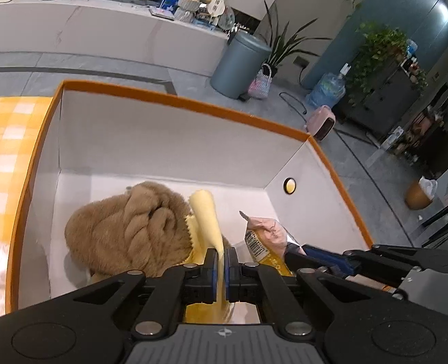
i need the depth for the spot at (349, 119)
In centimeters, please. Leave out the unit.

244.0

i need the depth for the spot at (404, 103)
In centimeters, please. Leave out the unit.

249.5

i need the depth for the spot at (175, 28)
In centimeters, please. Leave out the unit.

125.4

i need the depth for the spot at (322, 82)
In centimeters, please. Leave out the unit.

214.7

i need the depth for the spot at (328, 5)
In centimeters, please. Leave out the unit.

159.3

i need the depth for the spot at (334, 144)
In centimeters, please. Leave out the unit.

188.2

